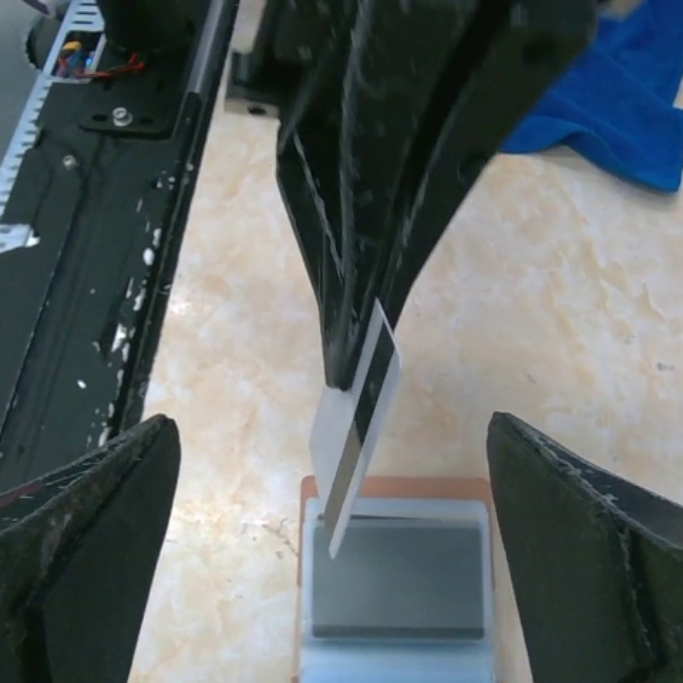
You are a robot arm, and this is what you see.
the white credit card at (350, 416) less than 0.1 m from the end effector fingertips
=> yes
